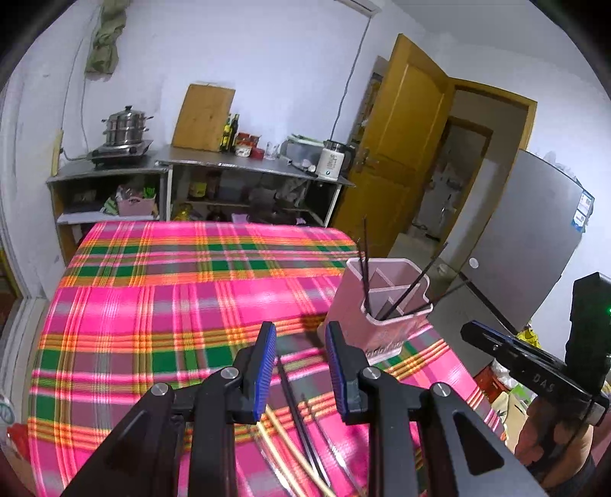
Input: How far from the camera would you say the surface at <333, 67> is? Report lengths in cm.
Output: 126cm, roughly.
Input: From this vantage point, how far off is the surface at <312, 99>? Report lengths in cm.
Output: The surface at <312, 99> sits about 139cm away.
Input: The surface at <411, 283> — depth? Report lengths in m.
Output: Its depth is about 0.38m.
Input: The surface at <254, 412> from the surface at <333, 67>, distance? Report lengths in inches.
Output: 77in
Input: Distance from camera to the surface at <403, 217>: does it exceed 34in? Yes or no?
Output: Yes
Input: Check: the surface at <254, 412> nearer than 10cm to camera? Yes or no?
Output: Yes
